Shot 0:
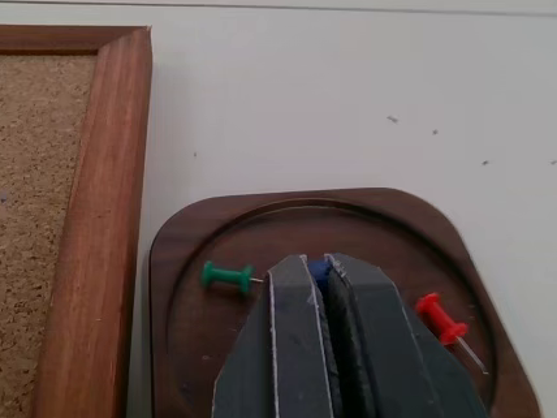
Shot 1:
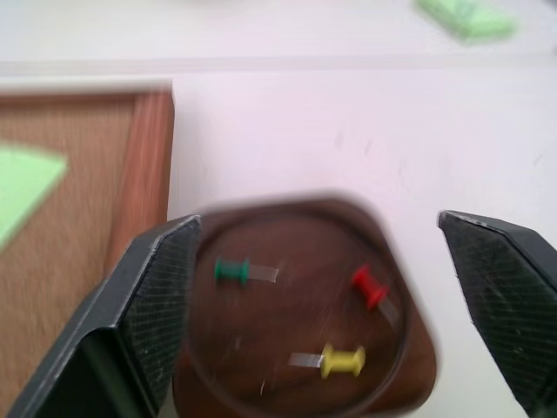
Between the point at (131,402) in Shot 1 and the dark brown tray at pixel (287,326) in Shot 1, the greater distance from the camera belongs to the dark brown tray at pixel (287,326) in Shot 1.
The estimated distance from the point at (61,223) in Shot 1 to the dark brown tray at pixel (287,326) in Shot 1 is 9.9 centimetres.
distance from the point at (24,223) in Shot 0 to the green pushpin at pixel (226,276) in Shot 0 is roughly 5.8 centimetres
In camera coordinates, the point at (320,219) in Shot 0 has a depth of 15.7 centimetres.
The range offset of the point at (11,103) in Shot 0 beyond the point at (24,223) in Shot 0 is 3.3 centimetres.
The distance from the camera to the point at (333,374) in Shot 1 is 11.3 centimetres.
